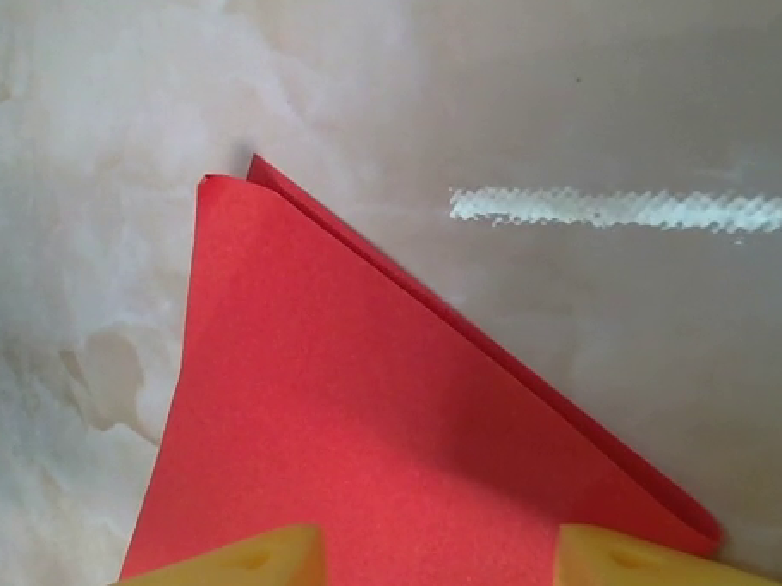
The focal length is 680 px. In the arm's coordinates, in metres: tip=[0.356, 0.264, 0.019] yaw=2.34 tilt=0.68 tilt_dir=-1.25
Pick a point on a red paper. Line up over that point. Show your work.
Red paper: pixel (341, 404)
Where the gripper would land: (476, 532)
Gap right in the picture ≈ -0.026 m
Gap up in the picture ≈ 0.014 m
Picture right, in the arm's axes = (cos(yaw), sin(yaw)) = (cos(2.34), sin(2.34)) = (-0.696, 0.718)
Picture up, in the arm's axes = (-sin(yaw), cos(yaw)) = (-0.718, -0.696)
Move = gap right * picture right + gap up * picture up = -0.026 * (-0.696, 0.718) + 0.014 * (-0.718, -0.696) = (0.008, -0.028) m
Target = tip + move = (0.356, 0.264) + (0.008, -0.028) = (0.364, 0.236) m
Distance to move = sqrt(0.008^2 + (-0.028)^2) = 0.029 m
Lined up before moving (within 0.02 m)? 0.029 >= 0.02, so no
